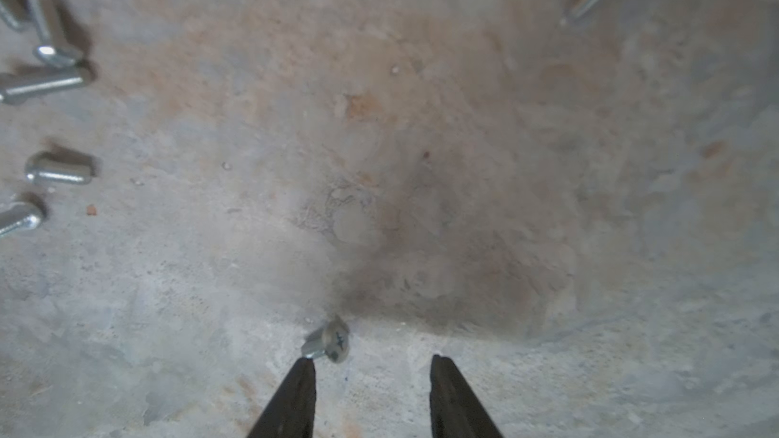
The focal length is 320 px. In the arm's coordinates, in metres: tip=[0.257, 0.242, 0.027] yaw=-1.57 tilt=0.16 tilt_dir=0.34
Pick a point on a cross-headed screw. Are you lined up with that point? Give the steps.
Cross-headed screw: pixel (332, 341)
Spot straight below the gripper: (377, 334)
Gap right in the image: about -0.015 m
Gap up in the image: about -0.001 m
Image right, in the arm's axes = (cos(yaw), sin(yaw)) = (cos(-1.57), sin(-1.57)) = (0.001, -1.000)
Image up, in the arm's axes = (-sin(yaw), cos(yaw)) = (1.000, 0.001)
Move = gap right * image right + gap up * image up = -0.015 * (0.001, -1.000) + (-0.001) * (1.000, 0.001) = (-0.001, 0.015) m
Target = tip + move = (0.257, 0.242) + (-0.001, 0.015) = (0.256, 0.257) m
Distance to move = sqrt((-0.001)^2 + 0.015^2) = 0.015 m
Lined up (within 0.02 m)? 0.015 < 0.02, so yes
